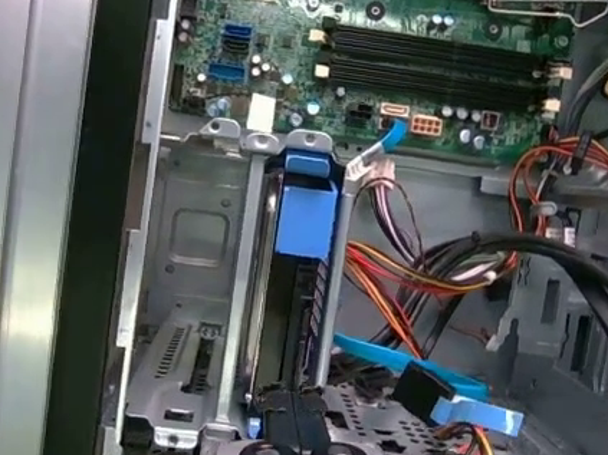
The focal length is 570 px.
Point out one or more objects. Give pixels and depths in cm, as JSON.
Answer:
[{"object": "disk", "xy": [289, 322], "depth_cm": 22.8}]

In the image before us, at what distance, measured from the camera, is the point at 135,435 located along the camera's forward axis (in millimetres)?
211

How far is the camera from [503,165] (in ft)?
1.248

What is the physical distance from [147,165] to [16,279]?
0.719ft

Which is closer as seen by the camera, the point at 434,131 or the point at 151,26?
the point at 151,26

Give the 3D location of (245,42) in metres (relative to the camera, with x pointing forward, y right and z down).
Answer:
(0.340, -0.036, -0.113)

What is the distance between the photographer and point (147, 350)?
302 millimetres

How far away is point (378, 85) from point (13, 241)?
10.15 inches

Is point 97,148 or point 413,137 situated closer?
point 97,148

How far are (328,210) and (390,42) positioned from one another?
6.83 inches

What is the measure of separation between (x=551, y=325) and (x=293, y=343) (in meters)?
0.183

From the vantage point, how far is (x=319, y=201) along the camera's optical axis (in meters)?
0.220

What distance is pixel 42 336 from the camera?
1.213 feet

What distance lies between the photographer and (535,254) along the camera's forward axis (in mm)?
336

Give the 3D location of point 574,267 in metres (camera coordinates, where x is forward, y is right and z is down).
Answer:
(0.296, 0.134, 0.020)

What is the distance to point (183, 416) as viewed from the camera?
23.9 centimetres

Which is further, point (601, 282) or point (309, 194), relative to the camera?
point (601, 282)

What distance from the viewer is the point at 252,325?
0.755 ft
